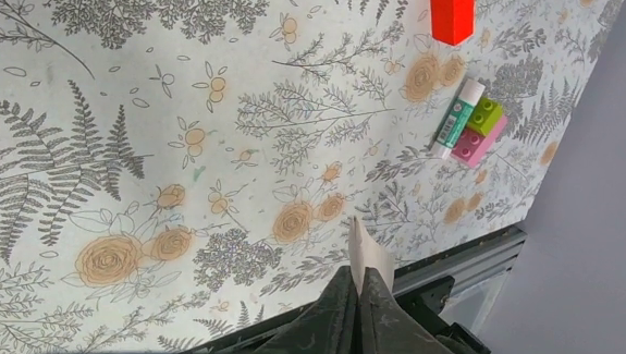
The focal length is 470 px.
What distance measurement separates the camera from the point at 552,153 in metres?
0.683

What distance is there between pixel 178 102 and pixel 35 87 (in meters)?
0.073

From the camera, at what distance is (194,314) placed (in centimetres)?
38.5

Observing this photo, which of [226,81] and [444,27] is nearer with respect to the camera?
[226,81]

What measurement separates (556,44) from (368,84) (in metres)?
0.299

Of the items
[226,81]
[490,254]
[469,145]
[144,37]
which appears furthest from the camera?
[490,254]

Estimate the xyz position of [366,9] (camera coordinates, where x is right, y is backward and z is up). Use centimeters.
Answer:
(4.0, -34.8, 12.1)

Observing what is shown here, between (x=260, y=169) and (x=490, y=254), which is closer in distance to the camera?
(x=260, y=169)

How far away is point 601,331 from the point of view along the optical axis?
700 millimetres

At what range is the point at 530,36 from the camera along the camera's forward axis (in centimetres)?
49.6

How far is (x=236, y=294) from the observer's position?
15.99 inches

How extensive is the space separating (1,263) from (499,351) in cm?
85.0

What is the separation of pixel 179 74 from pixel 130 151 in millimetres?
54

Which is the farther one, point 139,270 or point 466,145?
point 466,145

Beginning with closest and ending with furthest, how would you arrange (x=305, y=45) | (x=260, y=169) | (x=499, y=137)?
1. (x=305, y=45)
2. (x=260, y=169)
3. (x=499, y=137)

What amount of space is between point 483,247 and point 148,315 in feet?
1.685

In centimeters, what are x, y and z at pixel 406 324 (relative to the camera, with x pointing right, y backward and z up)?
(1.9, -9.0, -2.9)

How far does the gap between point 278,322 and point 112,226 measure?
213 millimetres

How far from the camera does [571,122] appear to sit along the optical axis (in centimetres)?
69.1

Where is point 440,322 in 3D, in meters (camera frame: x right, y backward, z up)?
(0.164, -0.574, -0.187)

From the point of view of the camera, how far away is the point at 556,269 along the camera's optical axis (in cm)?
74.7

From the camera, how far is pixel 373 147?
425 mm

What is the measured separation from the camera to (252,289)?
414mm
